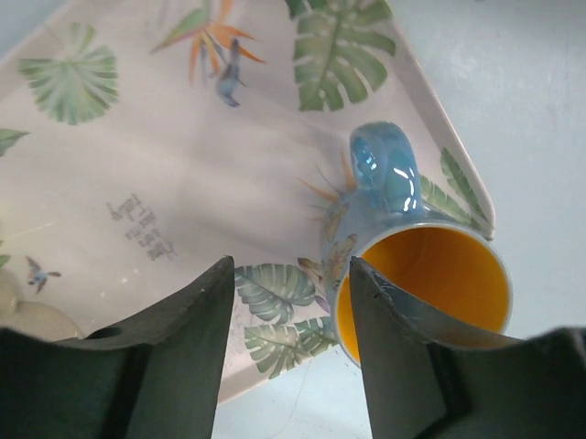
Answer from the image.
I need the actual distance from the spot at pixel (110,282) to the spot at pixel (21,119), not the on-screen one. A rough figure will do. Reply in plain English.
The segment joining the spot at pixel (110,282) and the spot at pixel (21,119) has a length of 0.14 metres.
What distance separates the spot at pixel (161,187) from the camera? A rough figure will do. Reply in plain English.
The distance between the camera and the spot at pixel (161,187) comes out to 0.27 metres.
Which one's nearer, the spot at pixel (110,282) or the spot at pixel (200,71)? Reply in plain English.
Between the spot at pixel (110,282) and the spot at pixel (200,71), the lens is nearest to the spot at pixel (200,71).
